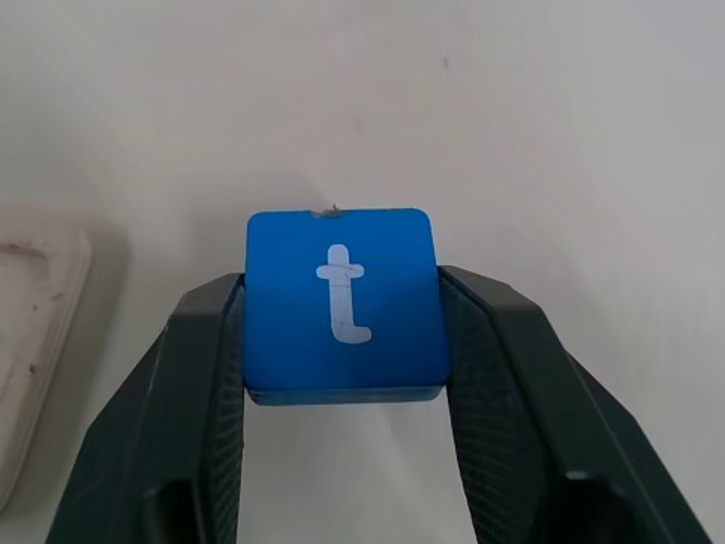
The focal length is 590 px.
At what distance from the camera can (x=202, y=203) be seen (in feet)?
0.43

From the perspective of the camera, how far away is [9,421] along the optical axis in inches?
4.15

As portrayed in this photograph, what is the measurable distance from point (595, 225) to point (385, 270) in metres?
0.07

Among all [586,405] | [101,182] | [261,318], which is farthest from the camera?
[101,182]

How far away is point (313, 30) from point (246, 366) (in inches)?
4.04

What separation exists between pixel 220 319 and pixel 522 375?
3.7 centimetres

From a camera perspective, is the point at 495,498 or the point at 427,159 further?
the point at 427,159

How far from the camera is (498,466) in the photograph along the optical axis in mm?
72

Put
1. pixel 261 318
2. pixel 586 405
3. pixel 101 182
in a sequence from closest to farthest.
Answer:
pixel 586 405 → pixel 261 318 → pixel 101 182

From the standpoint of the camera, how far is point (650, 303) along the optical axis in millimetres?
136

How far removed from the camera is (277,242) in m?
0.10

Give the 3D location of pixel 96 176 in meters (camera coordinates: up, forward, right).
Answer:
(0.022, 0.131, -0.062)

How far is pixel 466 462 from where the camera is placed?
85 mm

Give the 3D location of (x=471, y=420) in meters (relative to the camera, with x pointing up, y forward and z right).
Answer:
(-0.020, 0.082, 0.014)

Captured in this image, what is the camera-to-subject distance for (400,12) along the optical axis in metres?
0.16

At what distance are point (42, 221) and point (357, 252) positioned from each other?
0.07m

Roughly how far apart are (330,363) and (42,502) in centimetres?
6.4

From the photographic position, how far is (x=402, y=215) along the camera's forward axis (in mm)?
105

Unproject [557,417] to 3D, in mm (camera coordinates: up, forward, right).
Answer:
(-15, 65, 20)

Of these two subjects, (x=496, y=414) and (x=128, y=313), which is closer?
(x=496, y=414)

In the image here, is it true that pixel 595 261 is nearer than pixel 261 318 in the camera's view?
No

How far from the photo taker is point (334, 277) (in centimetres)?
9.7
